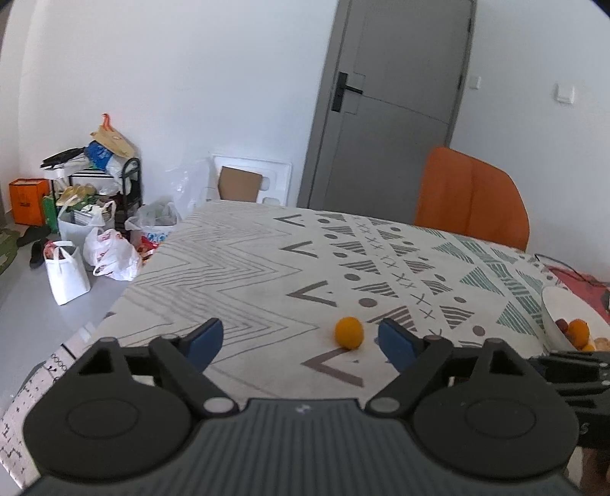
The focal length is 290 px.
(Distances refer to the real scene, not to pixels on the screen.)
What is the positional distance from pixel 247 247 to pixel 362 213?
59.92 inches

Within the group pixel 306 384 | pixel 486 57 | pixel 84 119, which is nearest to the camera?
pixel 306 384

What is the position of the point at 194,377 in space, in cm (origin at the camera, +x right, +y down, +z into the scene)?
(-3.0, 3.4, 6.9)

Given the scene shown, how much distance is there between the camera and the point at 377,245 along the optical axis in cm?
39.0

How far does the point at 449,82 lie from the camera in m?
1.364

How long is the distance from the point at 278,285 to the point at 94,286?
1.346 meters

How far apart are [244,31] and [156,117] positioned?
70.8 centimetres

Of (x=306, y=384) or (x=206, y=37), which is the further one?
(x=206, y=37)

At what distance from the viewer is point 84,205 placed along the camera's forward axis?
1193 mm

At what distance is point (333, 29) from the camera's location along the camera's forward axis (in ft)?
3.910

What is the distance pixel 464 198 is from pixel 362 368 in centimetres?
75.0

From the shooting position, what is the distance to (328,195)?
169.1cm

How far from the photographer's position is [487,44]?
106.5 centimetres

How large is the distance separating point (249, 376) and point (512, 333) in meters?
0.295

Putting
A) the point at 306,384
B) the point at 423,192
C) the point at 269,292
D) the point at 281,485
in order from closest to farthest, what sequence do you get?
1. the point at 281,485
2. the point at 306,384
3. the point at 269,292
4. the point at 423,192

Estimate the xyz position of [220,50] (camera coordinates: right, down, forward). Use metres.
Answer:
(-0.454, -1.127, 1.220)

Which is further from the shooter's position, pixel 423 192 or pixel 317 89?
pixel 317 89

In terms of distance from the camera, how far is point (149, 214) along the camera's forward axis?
1.386 metres

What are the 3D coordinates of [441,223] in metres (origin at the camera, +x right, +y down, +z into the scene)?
(0.375, -0.086, 0.704)

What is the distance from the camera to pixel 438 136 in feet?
5.069

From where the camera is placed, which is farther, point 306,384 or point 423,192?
point 423,192

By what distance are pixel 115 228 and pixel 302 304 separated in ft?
5.006

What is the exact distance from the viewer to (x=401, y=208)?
1.758 m
